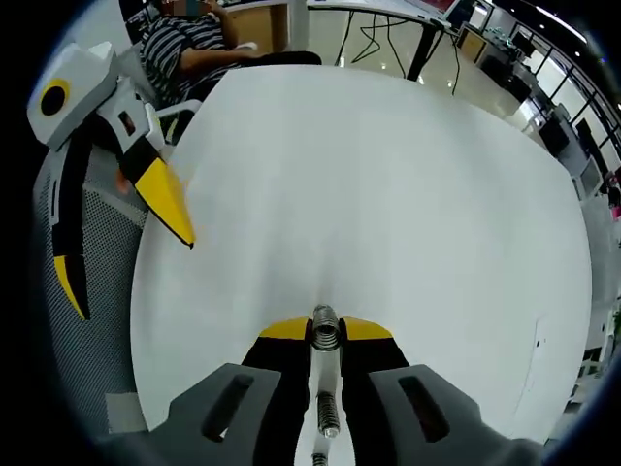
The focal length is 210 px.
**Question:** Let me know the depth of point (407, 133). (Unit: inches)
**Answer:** Point (407, 133) lies at roughly 9.3in from the camera.

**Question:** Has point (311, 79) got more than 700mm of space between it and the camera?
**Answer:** no

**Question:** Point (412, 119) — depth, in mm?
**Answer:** Relative to the camera, point (412, 119) sits at a depth of 247mm.

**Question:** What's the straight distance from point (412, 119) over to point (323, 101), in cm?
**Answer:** The direct distance between point (412, 119) and point (323, 101) works out to 13.2cm.

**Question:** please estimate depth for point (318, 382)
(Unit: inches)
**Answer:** Point (318, 382) appears at a camera distance of 5.6in.

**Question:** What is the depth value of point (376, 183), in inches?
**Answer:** Looking through the camera, point (376, 183) is about 8.1in away.

